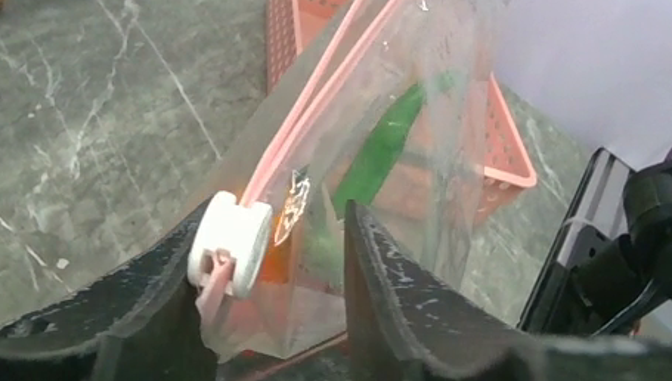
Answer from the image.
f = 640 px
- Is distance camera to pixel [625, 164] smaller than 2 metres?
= yes
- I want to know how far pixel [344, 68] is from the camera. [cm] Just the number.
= 14.2
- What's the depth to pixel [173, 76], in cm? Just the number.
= 52.6
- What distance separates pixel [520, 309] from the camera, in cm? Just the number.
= 54.3
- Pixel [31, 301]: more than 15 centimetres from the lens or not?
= yes
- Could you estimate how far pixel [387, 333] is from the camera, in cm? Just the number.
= 7.8
